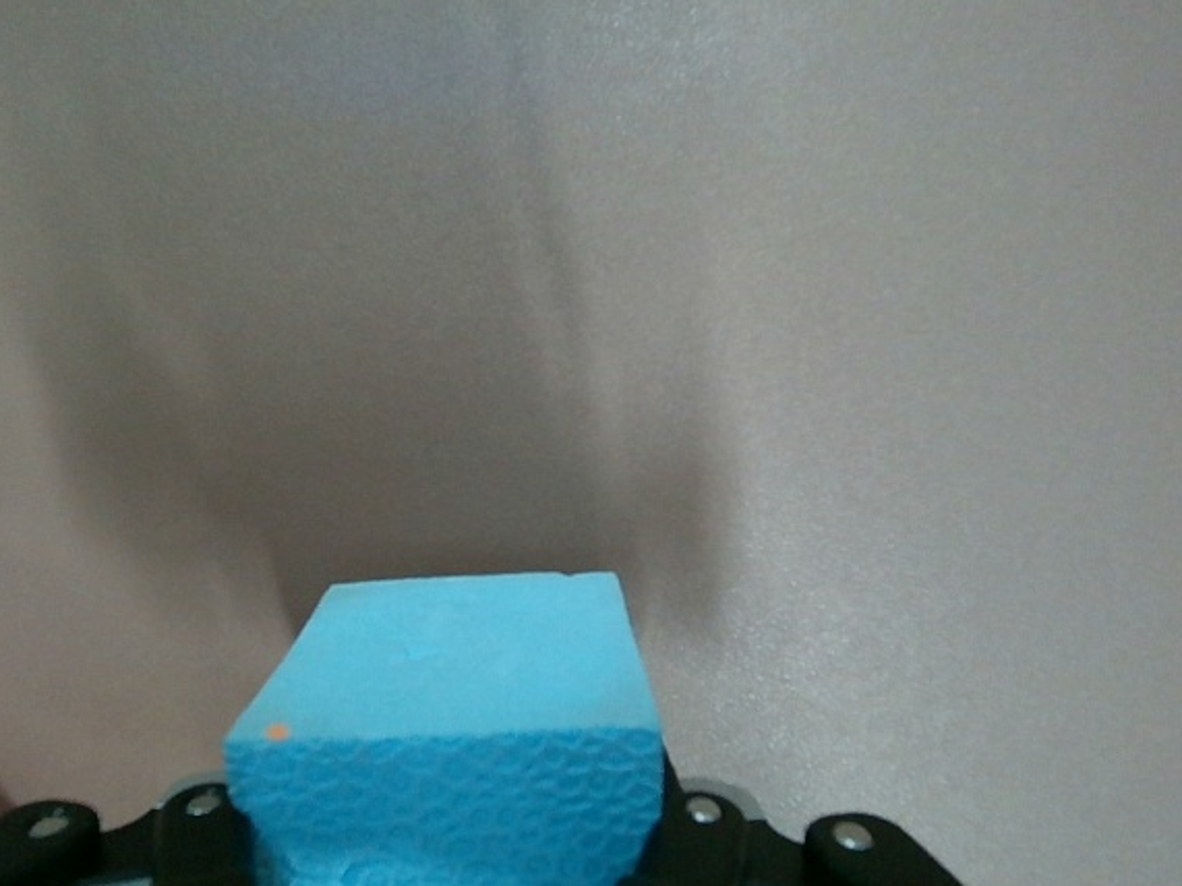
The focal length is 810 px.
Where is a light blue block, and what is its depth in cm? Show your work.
Position in the image: (444, 762)
Edge pixels: (226, 758), (661, 758)
Span in pixels = 661 - 226 = 435 px
Actual span ≈ 5.7 cm
Depth = focal length · actual span / span in pixels = 810 · 5.7 / 435 = 10.6 cm
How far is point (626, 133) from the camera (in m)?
0.16
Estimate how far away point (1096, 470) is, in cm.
15.8
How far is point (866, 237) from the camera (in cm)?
15.5
